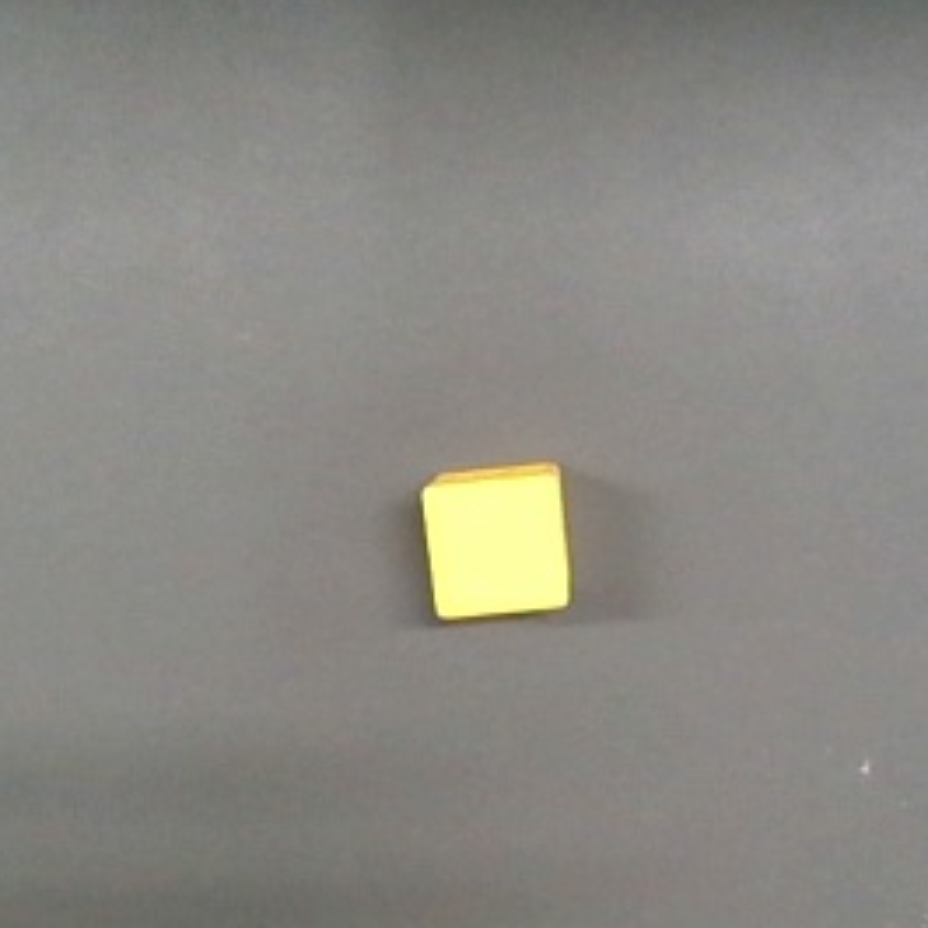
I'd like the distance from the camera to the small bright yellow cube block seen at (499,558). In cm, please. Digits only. 50.7
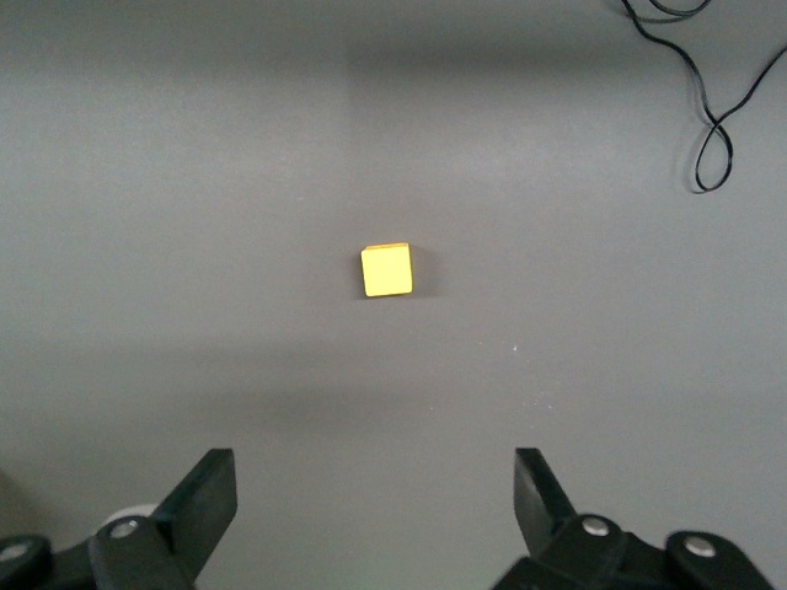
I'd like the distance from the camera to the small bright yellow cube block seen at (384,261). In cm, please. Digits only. 51.1
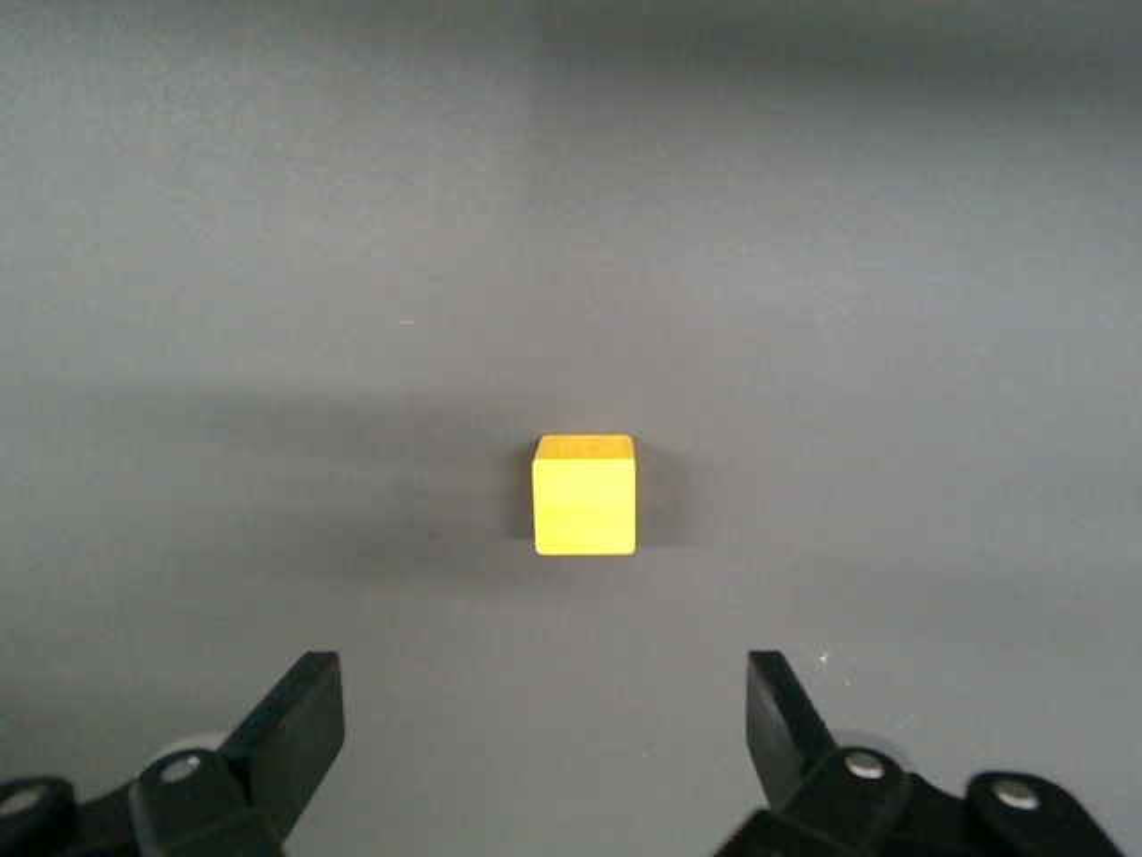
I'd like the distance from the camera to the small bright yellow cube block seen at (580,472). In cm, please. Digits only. 33.9
